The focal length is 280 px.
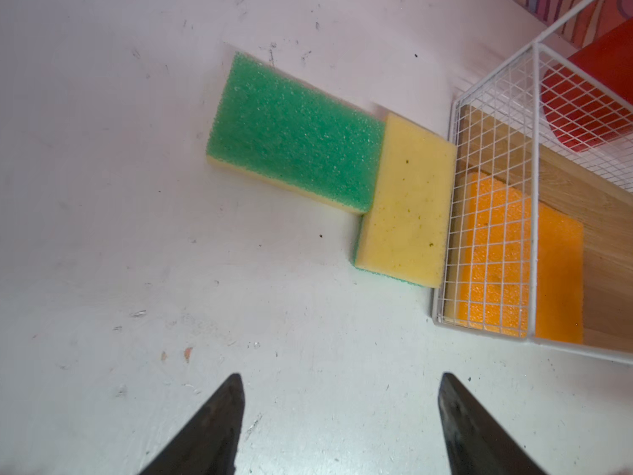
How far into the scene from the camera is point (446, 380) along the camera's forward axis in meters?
0.086

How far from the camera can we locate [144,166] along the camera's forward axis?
0.183 meters

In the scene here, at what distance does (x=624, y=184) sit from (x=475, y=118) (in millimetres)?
253

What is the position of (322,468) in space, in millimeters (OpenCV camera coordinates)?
(5, 144, 193)

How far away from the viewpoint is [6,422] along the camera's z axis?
0.154 metres

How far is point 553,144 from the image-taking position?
304 millimetres

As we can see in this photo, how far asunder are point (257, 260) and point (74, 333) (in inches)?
3.96

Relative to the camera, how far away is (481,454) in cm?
6.4

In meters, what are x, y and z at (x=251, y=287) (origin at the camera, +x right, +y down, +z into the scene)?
(-0.042, 0.030, 0.193)

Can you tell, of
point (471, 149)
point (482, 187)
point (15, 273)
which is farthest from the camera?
point (471, 149)

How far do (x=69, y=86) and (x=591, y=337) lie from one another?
18.58 inches

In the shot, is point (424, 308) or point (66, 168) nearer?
point (66, 168)

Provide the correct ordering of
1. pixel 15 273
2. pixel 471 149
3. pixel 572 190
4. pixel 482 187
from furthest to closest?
pixel 572 190 → pixel 471 149 → pixel 482 187 → pixel 15 273

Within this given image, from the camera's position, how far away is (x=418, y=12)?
26.5cm

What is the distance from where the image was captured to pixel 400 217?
20.9cm

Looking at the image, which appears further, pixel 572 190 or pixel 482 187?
pixel 572 190

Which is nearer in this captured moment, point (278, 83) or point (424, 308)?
point (278, 83)

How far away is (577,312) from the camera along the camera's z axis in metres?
0.237

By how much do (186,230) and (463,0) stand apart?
0.351m

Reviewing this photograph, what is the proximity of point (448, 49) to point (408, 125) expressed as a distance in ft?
0.403

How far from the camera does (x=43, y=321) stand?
0.530ft

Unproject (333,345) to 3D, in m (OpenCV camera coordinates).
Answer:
(0.014, 0.072, 0.204)

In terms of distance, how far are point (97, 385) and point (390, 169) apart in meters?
0.218
